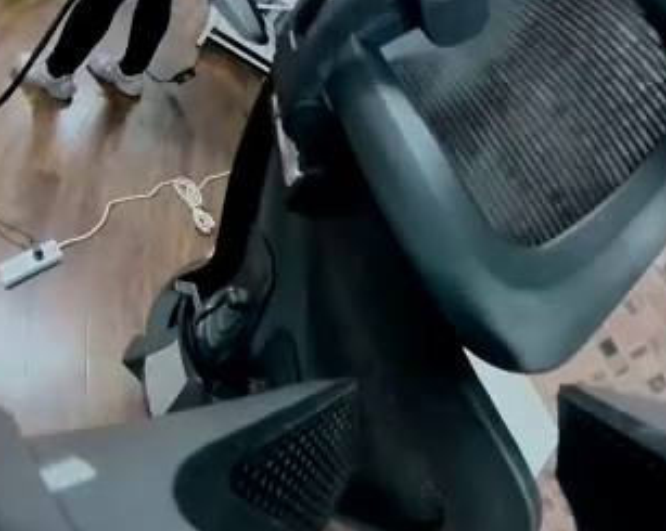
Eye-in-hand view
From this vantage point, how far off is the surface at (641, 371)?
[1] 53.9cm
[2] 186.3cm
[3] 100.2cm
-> 1
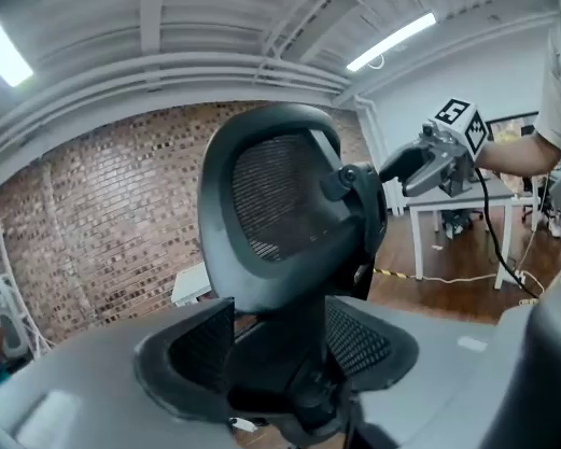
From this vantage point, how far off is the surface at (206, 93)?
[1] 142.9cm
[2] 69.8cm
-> 1
